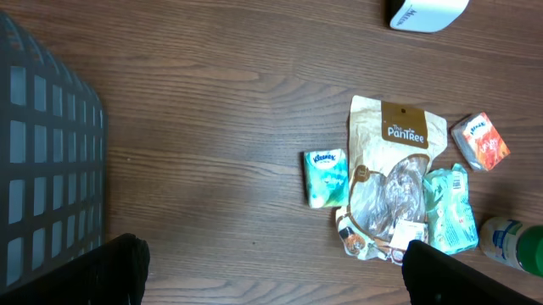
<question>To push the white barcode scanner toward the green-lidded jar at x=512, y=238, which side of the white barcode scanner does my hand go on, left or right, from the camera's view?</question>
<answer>Left.</answer>
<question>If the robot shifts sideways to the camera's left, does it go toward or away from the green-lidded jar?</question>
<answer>Away from.</answer>
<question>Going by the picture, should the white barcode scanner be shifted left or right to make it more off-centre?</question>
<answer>Right.</answer>
